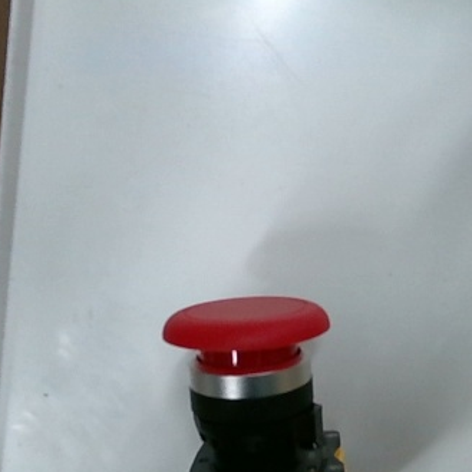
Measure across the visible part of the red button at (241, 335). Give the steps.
True size ≈ 3.7 cm
Edge pixels: (164, 335), (319, 335)
Size in pixels = 319 - 164 = 155 px
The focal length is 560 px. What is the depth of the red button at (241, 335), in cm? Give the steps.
Depth = focal length · true size / size in pixels = 560 · 3.7 / 155 = 13.4 cm
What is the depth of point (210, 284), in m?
0.18
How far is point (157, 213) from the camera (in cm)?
17.3
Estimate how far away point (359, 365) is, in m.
0.18
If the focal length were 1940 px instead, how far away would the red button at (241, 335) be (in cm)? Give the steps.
Depth = focal length · true size / size in pixels = 1940 · 3.7 / 155 = 46.3 cm
